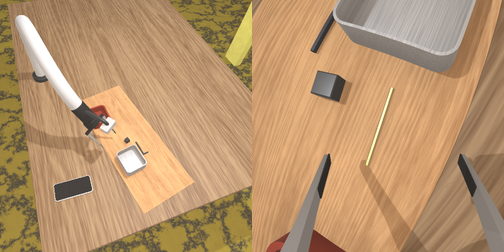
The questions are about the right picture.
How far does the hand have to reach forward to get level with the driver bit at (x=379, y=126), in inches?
1.3 inches

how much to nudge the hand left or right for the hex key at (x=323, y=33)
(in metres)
0.058 metres to the left

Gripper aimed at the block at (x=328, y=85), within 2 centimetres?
Nope

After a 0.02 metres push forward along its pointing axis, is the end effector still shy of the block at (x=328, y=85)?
Yep

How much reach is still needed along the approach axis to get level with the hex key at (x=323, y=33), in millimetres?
83 millimetres

